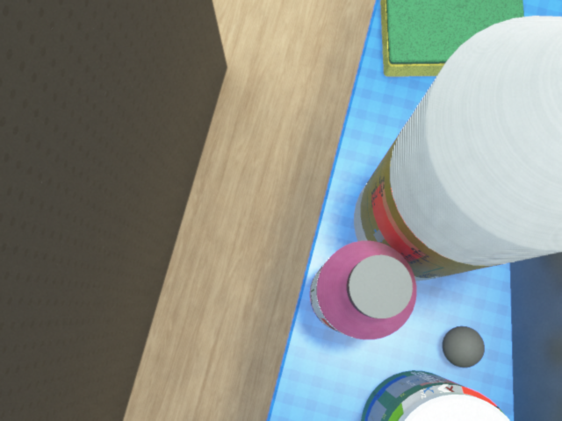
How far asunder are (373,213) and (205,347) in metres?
0.986

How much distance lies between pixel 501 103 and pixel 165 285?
1.167 metres

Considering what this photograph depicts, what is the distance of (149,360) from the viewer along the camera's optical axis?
1.278m

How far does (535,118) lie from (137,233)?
34.14 inches

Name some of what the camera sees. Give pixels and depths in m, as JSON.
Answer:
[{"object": "bottle", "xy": [365, 290], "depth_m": 0.293}]

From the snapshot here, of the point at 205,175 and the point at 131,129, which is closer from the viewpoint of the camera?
the point at 131,129

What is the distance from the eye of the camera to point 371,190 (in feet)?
1.189

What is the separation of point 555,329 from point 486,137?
0.218m

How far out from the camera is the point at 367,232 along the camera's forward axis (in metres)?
0.400

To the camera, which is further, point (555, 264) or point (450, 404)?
point (555, 264)

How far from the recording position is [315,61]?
1380 millimetres

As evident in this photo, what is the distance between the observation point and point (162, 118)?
37.79 inches

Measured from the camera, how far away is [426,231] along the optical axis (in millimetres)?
276

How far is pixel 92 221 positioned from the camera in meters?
0.769

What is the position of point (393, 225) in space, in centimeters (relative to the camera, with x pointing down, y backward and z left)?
(0.8, -32.1, -5.9)

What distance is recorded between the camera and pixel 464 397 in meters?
0.328

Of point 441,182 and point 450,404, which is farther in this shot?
point 450,404

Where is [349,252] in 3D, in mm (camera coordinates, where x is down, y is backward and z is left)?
(22, -333, -37)
